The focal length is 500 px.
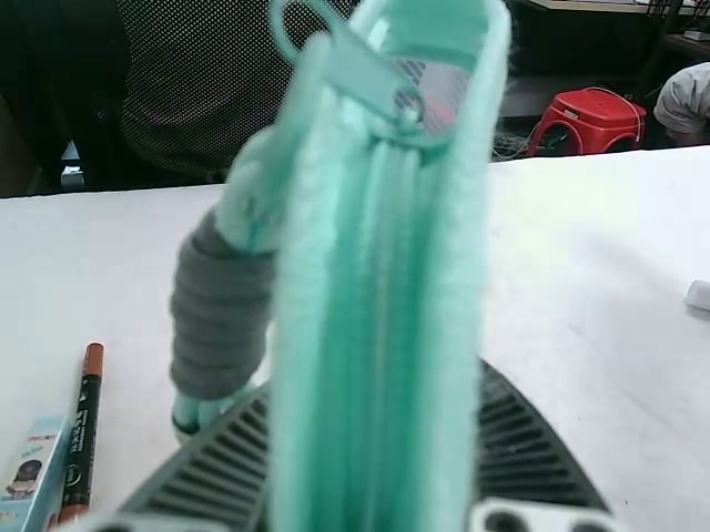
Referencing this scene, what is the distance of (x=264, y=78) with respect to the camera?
59.6 centimetres

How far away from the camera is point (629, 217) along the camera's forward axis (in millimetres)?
483

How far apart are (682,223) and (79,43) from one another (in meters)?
0.641

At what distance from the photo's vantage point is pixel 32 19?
51.6 cm

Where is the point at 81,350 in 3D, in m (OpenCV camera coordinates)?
(-0.166, 0.050, 0.304)

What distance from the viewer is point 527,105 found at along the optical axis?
2.067m

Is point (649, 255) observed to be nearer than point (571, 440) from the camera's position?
No

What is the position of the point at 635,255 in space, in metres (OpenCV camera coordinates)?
(0.240, -0.011, 0.432)

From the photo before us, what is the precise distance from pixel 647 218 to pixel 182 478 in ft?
1.682

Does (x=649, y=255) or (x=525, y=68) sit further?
(x=525, y=68)

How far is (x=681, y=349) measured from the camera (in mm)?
344

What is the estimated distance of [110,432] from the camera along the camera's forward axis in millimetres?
262

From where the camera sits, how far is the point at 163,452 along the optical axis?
0.255m

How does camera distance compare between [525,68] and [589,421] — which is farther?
[525,68]

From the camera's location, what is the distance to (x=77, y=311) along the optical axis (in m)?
0.331

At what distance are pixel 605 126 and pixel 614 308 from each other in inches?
57.92

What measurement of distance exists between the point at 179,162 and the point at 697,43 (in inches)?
69.97
